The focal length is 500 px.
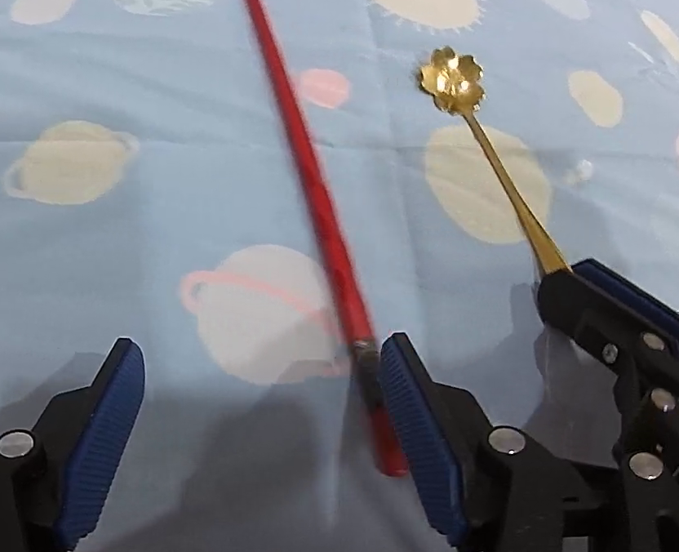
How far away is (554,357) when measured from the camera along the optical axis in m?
0.159

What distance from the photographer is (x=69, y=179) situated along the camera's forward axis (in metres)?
0.140

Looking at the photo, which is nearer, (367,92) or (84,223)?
(84,223)

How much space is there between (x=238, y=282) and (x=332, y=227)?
0.033 metres

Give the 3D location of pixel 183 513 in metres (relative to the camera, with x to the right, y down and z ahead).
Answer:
(-0.038, 0.064, 0.118)

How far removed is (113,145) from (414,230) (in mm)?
103

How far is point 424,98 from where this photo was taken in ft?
0.608

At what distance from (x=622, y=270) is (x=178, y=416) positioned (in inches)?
6.68

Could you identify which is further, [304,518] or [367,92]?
[367,92]

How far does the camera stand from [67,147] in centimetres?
14.3

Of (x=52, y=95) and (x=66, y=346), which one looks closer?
(x=66, y=346)

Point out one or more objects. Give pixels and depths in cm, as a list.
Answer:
- red chopstick [308,189]: 15.8 cm

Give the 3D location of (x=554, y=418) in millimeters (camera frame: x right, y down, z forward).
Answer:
(72, 48, 152)

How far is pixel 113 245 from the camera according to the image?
0.449 feet

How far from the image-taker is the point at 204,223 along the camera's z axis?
0.481 feet

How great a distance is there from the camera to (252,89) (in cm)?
16.8

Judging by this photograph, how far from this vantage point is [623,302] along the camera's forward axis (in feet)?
0.488

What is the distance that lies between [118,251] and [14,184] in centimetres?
4.4
